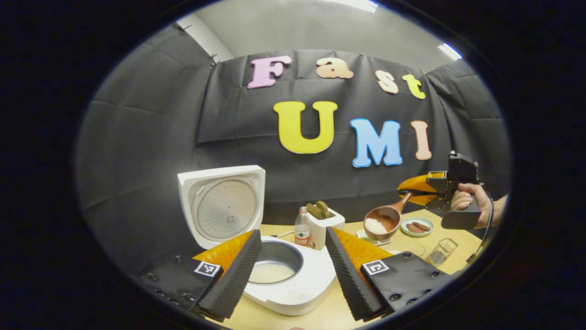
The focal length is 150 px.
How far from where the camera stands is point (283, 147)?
0.80 m

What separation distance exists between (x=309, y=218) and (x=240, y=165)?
1.640 ft

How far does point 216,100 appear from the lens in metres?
0.78

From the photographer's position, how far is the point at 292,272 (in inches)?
15.20

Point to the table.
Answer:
(320, 311)

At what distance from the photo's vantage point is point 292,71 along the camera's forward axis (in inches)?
30.35

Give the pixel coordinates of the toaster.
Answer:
(326, 225)

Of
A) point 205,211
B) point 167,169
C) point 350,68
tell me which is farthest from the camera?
point 350,68

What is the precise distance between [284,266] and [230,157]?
0.69 meters

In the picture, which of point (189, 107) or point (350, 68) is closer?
point (189, 107)

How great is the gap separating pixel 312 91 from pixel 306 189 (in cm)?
66.9

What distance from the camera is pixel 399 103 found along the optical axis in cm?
73.9

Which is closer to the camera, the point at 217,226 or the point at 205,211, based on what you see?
the point at 205,211

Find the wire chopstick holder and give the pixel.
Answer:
(443, 251)

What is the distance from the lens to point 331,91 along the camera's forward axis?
76.7 centimetres

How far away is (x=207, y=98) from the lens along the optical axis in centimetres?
77.4

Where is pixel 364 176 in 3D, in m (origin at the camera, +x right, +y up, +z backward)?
(0.428, -0.056, -0.797)

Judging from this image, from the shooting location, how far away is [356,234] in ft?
2.17

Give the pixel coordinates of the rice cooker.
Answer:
(288, 279)

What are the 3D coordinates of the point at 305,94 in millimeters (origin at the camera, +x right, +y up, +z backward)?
(79, 503, -775)

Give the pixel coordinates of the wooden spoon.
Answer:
[382, 220]

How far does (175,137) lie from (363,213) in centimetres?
124.6
